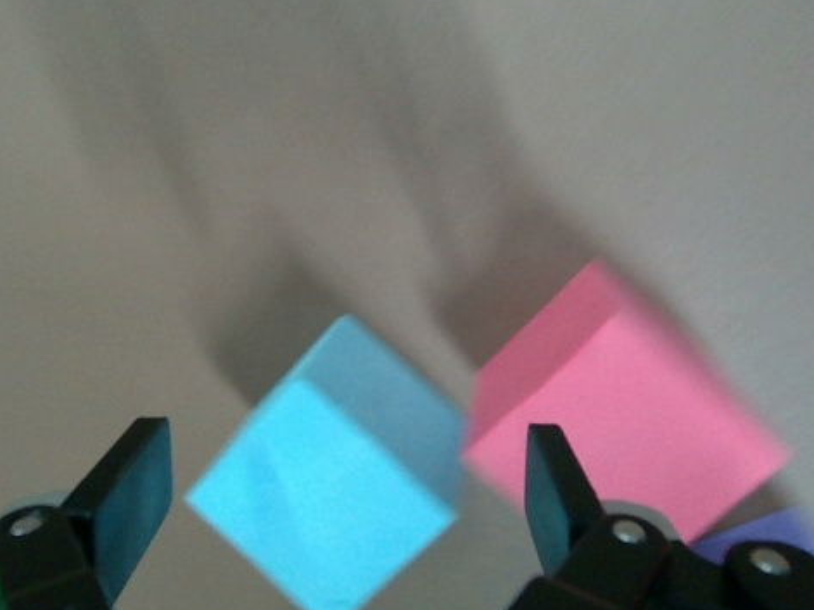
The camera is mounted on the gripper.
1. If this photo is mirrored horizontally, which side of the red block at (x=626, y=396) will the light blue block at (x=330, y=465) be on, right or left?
Right.
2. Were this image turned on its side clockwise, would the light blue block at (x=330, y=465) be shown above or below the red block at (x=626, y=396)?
Above.
